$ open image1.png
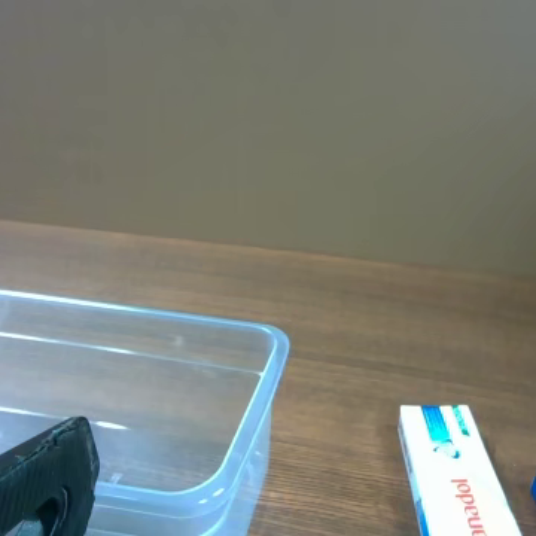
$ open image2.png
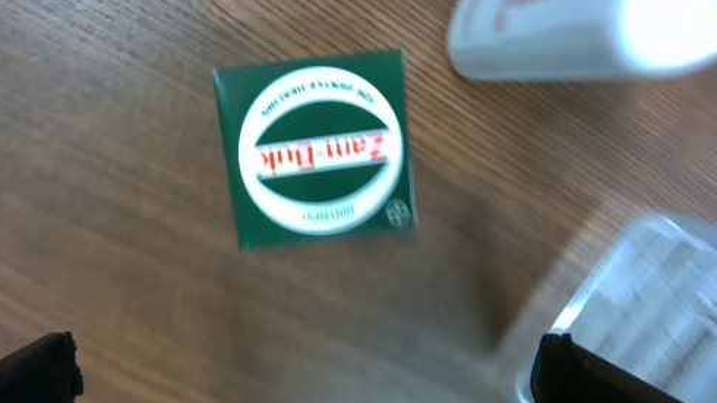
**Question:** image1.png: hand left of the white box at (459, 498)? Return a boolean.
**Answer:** True

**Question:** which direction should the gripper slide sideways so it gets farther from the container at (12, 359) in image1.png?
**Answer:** Right.

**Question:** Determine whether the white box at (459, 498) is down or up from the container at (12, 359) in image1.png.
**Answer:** Down.

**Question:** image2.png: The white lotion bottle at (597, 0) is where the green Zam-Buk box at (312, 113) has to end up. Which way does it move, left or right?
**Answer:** Right.

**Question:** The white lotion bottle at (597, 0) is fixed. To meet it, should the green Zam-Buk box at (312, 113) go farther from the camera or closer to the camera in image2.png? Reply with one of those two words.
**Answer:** Closer.

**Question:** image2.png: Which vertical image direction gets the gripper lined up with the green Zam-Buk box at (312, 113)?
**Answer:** Up.

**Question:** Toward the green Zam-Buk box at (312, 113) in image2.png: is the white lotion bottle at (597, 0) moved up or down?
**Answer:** Down.

